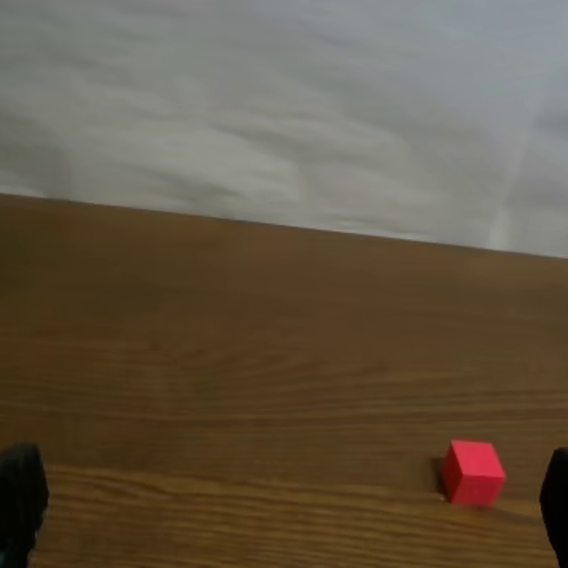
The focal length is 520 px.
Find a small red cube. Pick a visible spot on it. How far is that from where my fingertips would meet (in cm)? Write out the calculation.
Where the fingertips would meet: pixel (288, 480), depth ≈ 9.6 cm
Small red cube: pixel (474, 471), depth ≈ 29.9 cm
Ahead = object depth − fingertip depth = 29.9 − 9.6 = 20.3 cm
Right of the fingertips ≈ 10.9 cm
Down from the fingertips ≈ 7.0 cm
Straight-line distance = √(ahead² + right² + down²) = √(20.3² + 10.9² + 7.0²) = 24.1 cm
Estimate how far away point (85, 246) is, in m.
0.54
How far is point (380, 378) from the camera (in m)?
0.41
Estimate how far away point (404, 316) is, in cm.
49.0
